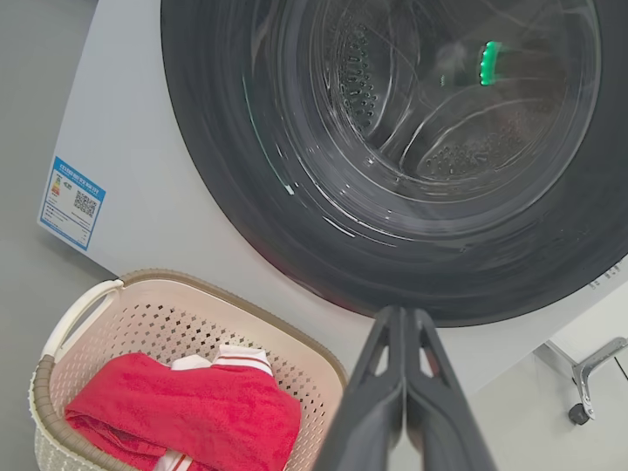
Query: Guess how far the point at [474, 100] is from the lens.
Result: Approximately 37.1 centimetres.
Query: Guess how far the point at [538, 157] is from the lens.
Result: Approximately 34.7 centimetres.
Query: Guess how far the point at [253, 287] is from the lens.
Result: Approximately 50.8 centimetres.
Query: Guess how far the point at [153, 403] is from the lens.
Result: Approximately 39.7 centimetres.
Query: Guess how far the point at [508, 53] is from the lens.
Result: Approximately 34.5 centimetres.
